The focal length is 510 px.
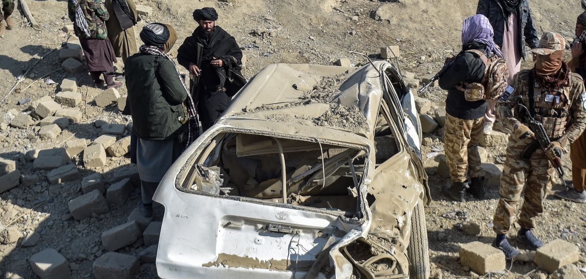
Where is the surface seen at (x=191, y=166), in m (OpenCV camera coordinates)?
(-0.69, 0.18, 3.54)

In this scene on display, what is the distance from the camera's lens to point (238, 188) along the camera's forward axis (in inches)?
163

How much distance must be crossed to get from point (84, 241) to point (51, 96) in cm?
355

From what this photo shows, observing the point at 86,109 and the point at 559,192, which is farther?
the point at 86,109

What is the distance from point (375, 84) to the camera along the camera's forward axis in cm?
424

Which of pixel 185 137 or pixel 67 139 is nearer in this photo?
pixel 185 137

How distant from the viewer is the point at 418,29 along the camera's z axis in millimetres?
9314

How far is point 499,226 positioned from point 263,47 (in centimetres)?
580

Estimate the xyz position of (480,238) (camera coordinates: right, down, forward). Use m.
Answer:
(1.61, 0.85, 4.36)

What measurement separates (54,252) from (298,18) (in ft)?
21.2

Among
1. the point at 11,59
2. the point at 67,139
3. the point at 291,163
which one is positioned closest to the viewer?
the point at 291,163

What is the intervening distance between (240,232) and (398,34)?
694 centimetres

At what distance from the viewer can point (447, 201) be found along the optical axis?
4861 millimetres

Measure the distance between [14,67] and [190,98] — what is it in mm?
4908

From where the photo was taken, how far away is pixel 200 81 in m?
5.21

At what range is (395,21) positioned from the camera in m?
9.45

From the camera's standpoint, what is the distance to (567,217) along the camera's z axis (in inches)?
178

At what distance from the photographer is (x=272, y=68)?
4829 mm

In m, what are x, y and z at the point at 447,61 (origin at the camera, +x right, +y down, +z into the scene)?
(1.40, -0.71, 4.58)

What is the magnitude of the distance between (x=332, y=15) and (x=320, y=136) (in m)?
6.74

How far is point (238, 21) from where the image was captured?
373 inches

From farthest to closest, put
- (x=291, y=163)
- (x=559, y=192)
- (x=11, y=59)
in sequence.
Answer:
(x=11, y=59)
(x=559, y=192)
(x=291, y=163)

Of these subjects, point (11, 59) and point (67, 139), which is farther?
point (11, 59)
